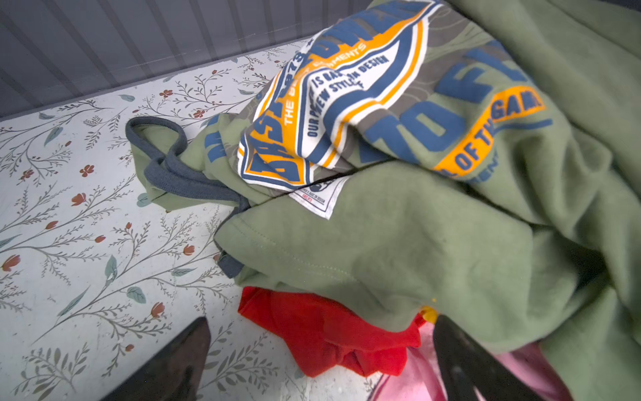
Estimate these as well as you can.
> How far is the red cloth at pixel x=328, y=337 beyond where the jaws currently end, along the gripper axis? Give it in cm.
3.6
